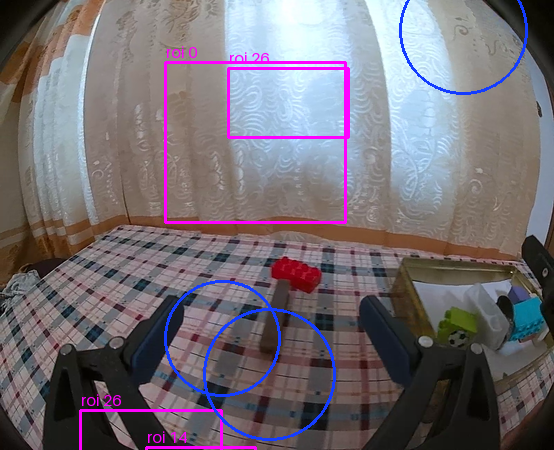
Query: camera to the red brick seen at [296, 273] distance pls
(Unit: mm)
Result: 266 mm.
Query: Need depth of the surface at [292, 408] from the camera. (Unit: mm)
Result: 125 mm.
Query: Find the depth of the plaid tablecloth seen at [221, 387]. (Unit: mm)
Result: 142 mm.
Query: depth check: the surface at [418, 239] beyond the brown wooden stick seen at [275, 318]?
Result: Yep.
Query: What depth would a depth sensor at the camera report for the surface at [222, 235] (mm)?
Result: 405 mm.
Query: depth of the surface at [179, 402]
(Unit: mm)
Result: 121 mm.
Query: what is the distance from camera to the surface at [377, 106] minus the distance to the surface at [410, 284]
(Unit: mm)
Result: 52 mm.
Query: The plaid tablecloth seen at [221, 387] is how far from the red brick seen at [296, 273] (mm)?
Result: 166 mm.
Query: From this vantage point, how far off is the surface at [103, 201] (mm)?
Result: 426 mm.
